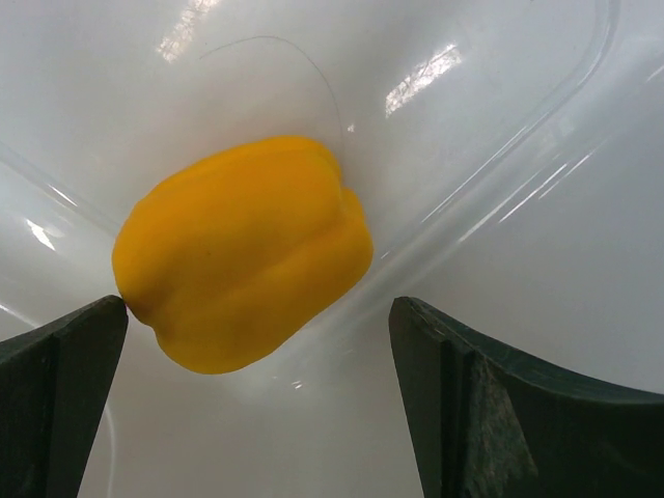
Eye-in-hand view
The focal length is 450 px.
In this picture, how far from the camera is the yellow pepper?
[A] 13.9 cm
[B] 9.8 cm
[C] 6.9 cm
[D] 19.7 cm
[A] 13.9 cm
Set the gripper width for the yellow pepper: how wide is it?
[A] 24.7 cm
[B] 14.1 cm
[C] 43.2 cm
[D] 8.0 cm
[D] 8.0 cm
